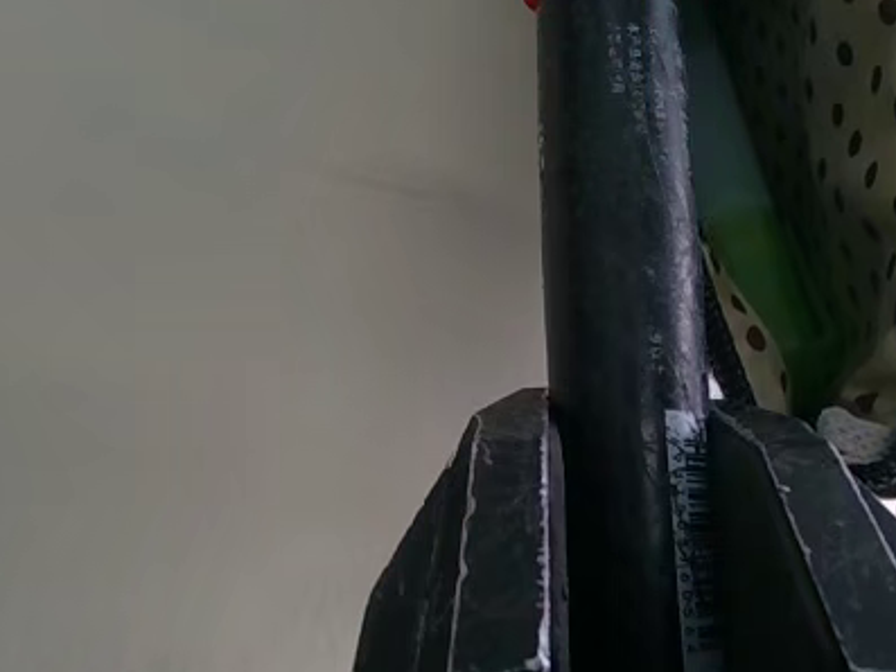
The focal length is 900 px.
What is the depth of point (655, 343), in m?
0.092
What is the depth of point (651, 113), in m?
0.100
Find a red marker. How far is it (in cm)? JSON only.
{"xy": [612, 235], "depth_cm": 9.6}
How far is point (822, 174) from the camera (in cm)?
15.3
